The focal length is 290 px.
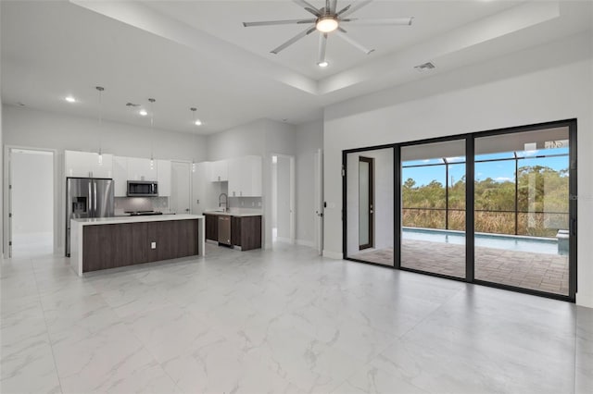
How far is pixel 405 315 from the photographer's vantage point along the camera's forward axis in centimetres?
309

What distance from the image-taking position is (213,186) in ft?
27.7

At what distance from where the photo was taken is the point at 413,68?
429 centimetres

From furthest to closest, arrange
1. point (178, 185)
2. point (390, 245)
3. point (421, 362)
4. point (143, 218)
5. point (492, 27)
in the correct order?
1. point (178, 185)
2. point (390, 245)
3. point (143, 218)
4. point (492, 27)
5. point (421, 362)

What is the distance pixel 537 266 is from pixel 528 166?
1.36 metres

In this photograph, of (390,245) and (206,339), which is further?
(390,245)

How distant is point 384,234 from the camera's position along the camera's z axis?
6457mm

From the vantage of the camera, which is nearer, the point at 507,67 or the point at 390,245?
the point at 507,67

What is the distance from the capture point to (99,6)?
9.85ft

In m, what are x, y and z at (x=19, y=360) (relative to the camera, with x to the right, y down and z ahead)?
(-2.11, 1.25, 2.24)

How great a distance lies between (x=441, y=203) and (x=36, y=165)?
39.5 feet

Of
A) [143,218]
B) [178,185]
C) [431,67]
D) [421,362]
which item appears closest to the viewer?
[421,362]

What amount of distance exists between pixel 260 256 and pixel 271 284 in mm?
1946

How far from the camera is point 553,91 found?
3.52m

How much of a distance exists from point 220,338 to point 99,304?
179 centimetres

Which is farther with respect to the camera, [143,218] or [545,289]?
[143,218]

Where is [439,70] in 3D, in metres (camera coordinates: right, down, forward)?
(2.11, -1.87, 4.33)

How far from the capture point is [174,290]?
389 centimetres

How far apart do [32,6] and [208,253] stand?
472 cm

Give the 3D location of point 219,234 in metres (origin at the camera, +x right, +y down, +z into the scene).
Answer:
(-1.95, 0.95, 7.41)

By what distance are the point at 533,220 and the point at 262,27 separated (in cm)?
429

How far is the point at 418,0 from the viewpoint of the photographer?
3266mm

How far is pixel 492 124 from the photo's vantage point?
3965 millimetres
